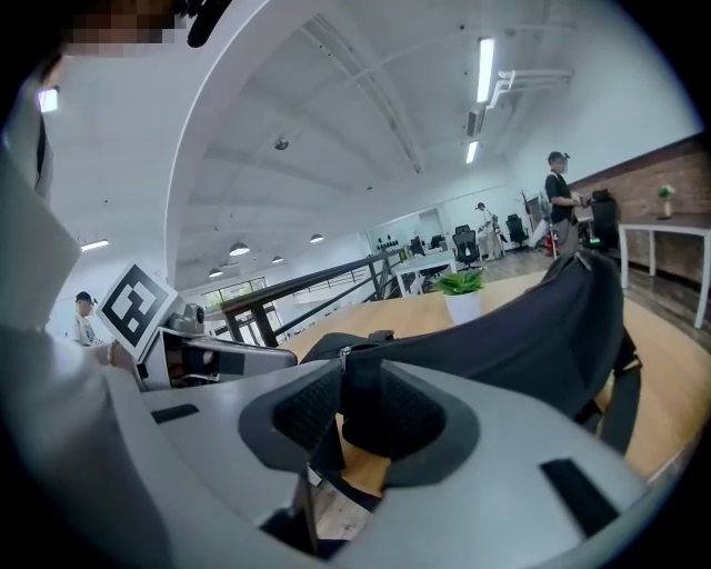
### Find the depth of point (367,163). Tell me briefly.
Point (367,163) sits about 4.22 metres away.

### How far is point (243,187) from me, looking through this camera? Tell me briefly.
About 3.37 metres from the camera.

### Need depth of point (316,172) from the camera. Tell me briefly.
Roughly 4.02 metres from the viewpoint.

### depth from camera for point (473,176)
Tell me briefly.
That's 4.12 metres.

### Depth reading at point (500,193)? Tell me briefly.
Somewhere near 3.80 metres.

### At what distance from the camera does point (401,190) appear? Tell me briefly.
It's roughly 5.46 metres from the lens.

### Distance of point (350,212) from the lens? Tell me briefly.
5.91 metres, roughly.

### Estimate the distance that separates point (350,212) and point (401,190). Tell me briefly.
Close to 2.01 metres.

